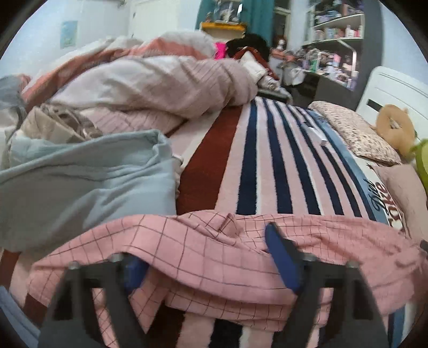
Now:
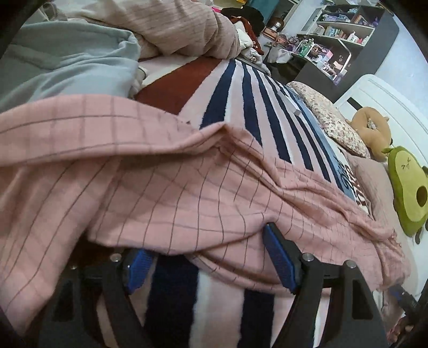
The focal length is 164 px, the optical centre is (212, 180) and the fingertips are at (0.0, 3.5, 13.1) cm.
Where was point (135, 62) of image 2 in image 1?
[171, 161]
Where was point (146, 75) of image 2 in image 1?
[182, 161]
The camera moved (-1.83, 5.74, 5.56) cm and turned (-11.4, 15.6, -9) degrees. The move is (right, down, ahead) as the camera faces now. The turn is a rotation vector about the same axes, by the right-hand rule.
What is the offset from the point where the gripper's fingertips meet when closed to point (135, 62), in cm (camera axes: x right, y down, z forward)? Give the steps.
In image 1: (171, 161)
Lens distortion: too large to triangulate
Depth by eye ≈ 14.0 cm
Right of the camera ≈ -9.1 cm
Down from the camera ≈ -13.9 cm
Offset = (right, down, depth) − fingertips = (-9.1, -13.9, 14.0) − (0.0, 3.5, 13.1) = (-9.1, -17.4, 0.9) cm
Is that point where the fingertips would close? no
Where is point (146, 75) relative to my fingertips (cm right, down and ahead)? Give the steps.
In image 1: (182, 161)
Lens distortion: too large to triangulate
Depth by eye ≈ 19.6 cm
Right of the camera ≈ -10.1 cm
Down from the camera ≈ -15.9 cm
Offset = (right, down, depth) − fingertips = (-10.1, -15.9, 19.6) − (0.0, 3.5, 13.1) = (-10.1, -19.4, 6.5) cm
Is that point where the fingertips would close? no
